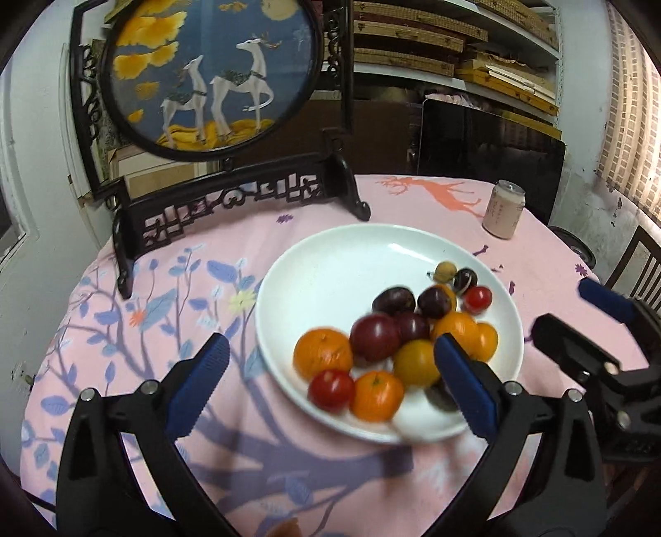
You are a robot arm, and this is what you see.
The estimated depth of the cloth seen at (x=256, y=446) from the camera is 14 centimetres.
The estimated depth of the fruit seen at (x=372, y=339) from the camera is 17 centimetres.
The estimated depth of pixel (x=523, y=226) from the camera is 40 centimetres.
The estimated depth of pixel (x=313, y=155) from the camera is 38 centimetres.
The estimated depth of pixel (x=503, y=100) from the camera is 86 centimetres.
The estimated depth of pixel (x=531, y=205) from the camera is 119 centimetres.
